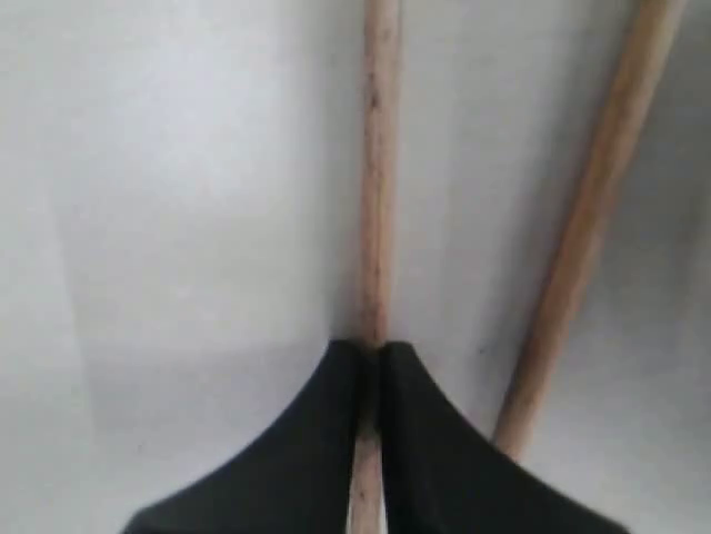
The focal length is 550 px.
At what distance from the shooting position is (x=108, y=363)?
12.3 centimetres

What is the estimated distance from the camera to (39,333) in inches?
4.72

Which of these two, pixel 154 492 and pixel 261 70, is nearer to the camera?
pixel 261 70

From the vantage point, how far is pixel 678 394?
12.5 cm

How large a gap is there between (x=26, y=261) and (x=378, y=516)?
0.10 m

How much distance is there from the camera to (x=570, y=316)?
0.386ft

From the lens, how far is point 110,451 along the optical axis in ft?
0.43

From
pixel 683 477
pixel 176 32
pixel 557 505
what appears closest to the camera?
pixel 557 505

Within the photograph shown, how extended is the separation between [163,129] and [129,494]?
0.300ft

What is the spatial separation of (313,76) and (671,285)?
0.09m

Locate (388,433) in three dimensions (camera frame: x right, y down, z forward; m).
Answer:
(0.006, 0.034, 0.099)

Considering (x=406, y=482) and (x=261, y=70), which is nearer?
(x=406, y=482)

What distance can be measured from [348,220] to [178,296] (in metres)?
0.04

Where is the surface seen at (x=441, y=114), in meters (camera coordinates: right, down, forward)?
(0.016, -0.025, 0.103)

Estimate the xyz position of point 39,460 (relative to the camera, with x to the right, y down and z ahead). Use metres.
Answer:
(-0.076, 0.051, 0.133)

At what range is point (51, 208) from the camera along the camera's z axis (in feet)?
0.36

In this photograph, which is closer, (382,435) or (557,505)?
(557,505)

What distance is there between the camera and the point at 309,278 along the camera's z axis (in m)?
0.12

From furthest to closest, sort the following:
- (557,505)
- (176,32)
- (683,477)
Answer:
(683,477)
(176,32)
(557,505)

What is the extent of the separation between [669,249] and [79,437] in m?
0.14

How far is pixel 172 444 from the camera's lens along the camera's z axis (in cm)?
13.1

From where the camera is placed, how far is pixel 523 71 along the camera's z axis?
100 millimetres

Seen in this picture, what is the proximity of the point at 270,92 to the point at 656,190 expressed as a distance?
0.08 m
